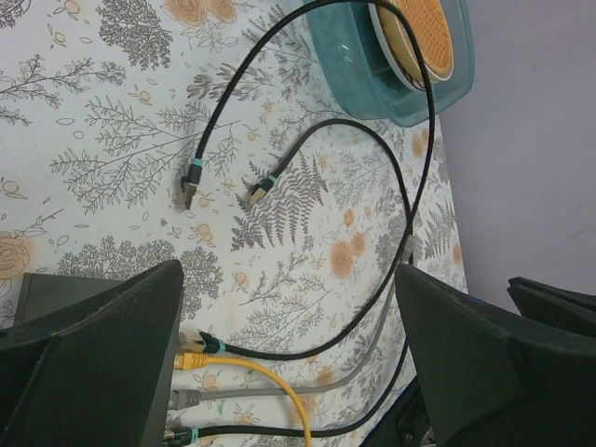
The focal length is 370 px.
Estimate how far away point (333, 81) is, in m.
0.428
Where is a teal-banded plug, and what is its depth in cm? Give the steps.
Pixel: (191, 181)
Endpoints: (184, 200), (197, 158)
Apparent size = sqrt((197 - 184)^2 + (200 - 158)^2) = 44 px
Real size: about 3.6 cm
Distance from the camera = focal length * real size / apparent size = 370 * 3.6 / 44 = 30.3 cm
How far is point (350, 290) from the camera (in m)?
0.463
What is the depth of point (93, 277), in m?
0.255
